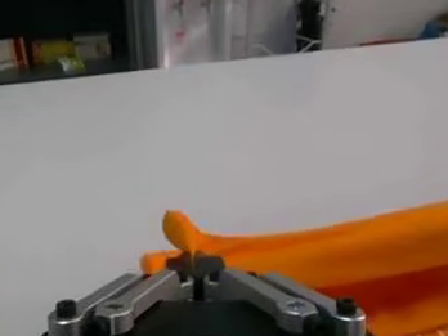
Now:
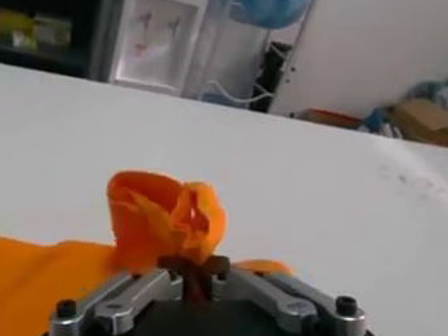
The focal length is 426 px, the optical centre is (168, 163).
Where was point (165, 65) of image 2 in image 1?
[207, 43]
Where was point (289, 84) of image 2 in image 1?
[332, 25]
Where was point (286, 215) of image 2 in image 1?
[414, 127]
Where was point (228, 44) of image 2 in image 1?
[259, 6]
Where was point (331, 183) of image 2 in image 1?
[441, 89]
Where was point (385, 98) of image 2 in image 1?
[436, 8]
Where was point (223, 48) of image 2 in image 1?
[255, 11]
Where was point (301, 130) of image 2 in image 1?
[386, 52]
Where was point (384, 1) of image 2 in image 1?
out of view
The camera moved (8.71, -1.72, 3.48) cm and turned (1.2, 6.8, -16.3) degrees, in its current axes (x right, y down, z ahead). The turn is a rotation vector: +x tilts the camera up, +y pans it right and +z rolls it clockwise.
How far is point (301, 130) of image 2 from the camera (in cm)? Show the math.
Same point in image 1: (386, 52)
Lens distortion: small
Without the rotation = (386, 52) rotated by (-1.2, -6.8, 16.3) degrees = (345, 122)
Disparity in x = 345 - 301 = 44 px
Pixels from centre = 345 - 168 = 177 px
Depth = (focal length * move right - pixels from centre * move ahead) / disparity = (426 * 8.71 - 177 * 3.48) / 44 = (3710.46 - 615.96) / 44 = 3094.5 / 44 = 70.3 cm
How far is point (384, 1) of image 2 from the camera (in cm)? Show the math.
Same point in image 1: out of view, so can't triangulate
Estimated depth ≈ 200.6 cm
